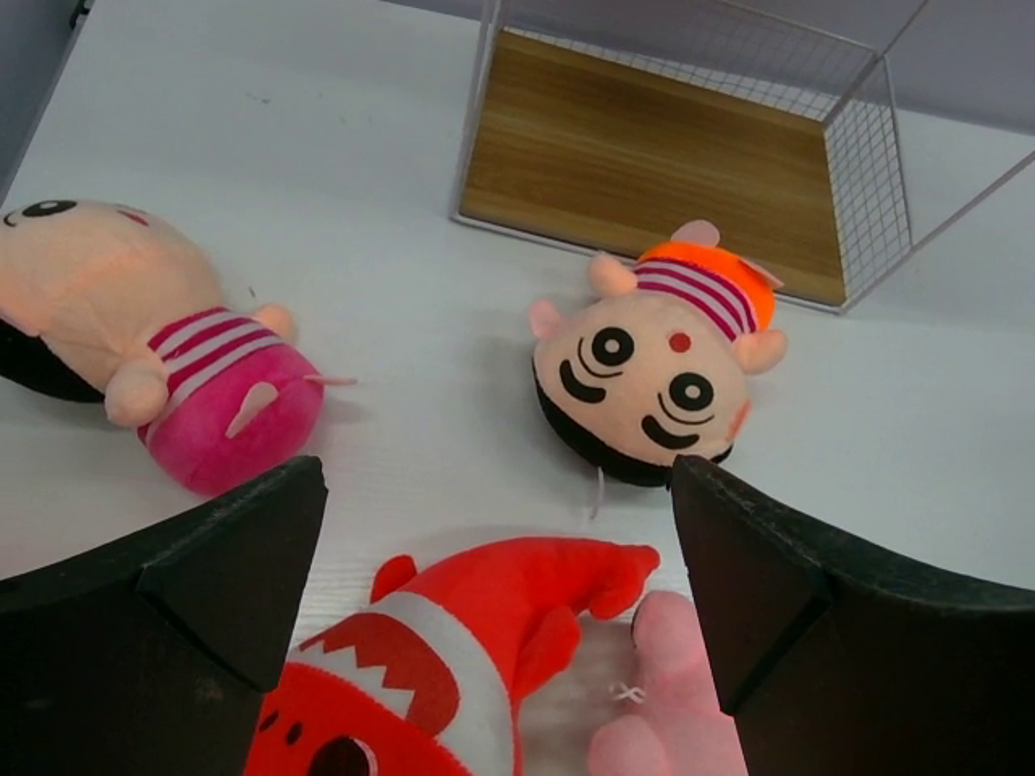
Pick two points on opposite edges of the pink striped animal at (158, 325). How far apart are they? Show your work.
Physical size ≈ 7.8 cm
Endpoints: (98, 390), (212, 268)
Size in the image = √((212 - 98)² + (390 - 268)²) = 167 px
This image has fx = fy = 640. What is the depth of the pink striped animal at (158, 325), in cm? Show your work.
Distance = focal length × physical size / size in the image = 640 × 7.8 / 167 = 29.9 cm
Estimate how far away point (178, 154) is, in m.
0.411
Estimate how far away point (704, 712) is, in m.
0.264
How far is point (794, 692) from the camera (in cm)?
8.5
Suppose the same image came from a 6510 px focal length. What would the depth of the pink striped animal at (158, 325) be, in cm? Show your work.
Distance = focal length × physical size / size in the image = 6510 × 7.8 / 167 = 304.1 cm
